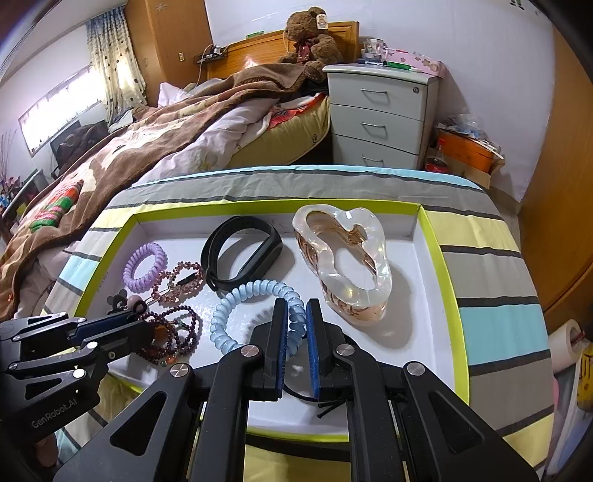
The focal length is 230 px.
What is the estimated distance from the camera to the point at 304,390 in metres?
0.111

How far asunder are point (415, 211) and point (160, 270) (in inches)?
8.58

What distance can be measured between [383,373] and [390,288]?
0.162 ft

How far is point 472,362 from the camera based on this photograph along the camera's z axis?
10.1cm

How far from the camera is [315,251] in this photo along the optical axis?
133 millimetres

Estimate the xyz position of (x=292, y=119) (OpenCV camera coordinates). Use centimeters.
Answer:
(-0.7, -48.1, 75.4)

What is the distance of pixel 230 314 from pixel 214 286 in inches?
0.94

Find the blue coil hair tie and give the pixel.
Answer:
[256,293]

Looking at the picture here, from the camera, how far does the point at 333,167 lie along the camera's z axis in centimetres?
25.7

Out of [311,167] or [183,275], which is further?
[311,167]

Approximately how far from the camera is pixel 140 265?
0.619 feet

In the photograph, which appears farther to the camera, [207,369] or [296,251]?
[296,251]

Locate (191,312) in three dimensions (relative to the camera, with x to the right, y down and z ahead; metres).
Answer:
(-0.074, 0.045, 0.147)

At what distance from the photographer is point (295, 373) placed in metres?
0.118

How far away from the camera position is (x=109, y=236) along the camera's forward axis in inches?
9.22

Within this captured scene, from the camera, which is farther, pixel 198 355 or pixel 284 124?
pixel 284 124

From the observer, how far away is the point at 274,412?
10.4cm

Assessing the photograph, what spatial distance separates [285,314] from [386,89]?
2.723ft
